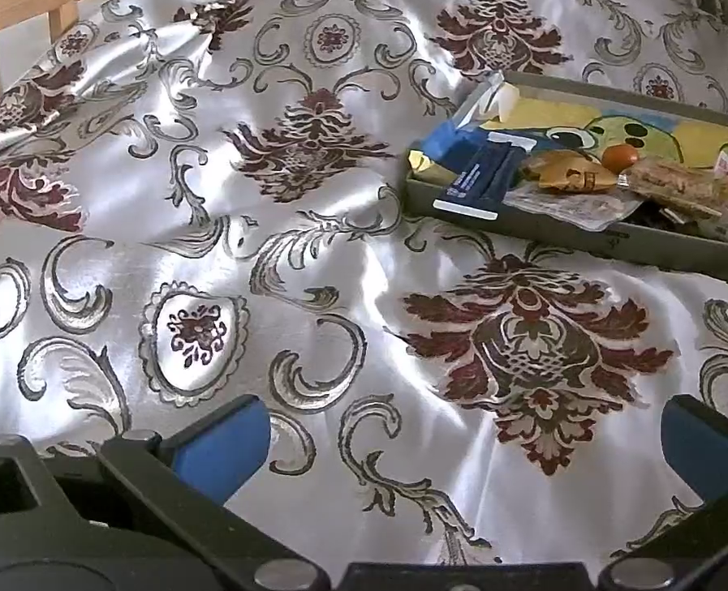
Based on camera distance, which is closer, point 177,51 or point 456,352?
point 456,352

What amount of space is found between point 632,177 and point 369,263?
220 millimetres

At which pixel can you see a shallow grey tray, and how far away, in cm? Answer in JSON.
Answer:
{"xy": [703, 255], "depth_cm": 38.5}

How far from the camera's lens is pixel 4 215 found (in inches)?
12.24

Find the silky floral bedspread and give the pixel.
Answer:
(216,215)

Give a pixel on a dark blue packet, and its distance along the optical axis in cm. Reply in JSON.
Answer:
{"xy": [488, 174], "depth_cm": 45.4}

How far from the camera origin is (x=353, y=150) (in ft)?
1.739

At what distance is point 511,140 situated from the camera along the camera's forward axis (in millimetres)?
534

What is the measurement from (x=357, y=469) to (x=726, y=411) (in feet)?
0.665

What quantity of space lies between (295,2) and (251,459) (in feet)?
2.221

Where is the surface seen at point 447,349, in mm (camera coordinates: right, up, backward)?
(47, -31, -339)

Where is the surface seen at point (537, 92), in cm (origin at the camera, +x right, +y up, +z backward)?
(18.6, 22.2, -61.7)

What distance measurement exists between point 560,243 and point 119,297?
0.310 m

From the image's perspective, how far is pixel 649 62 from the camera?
633mm

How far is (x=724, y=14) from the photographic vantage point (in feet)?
2.585

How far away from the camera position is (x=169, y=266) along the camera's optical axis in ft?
1.084

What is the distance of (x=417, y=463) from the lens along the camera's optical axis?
27.2cm

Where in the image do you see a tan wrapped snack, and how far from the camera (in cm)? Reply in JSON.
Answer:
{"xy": [573, 174], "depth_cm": 44.6}

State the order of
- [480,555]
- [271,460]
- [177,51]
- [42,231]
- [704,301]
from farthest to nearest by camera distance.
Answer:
[177,51], [704,301], [42,231], [271,460], [480,555]

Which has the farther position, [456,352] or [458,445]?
[456,352]

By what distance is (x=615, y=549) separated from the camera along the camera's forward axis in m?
0.234
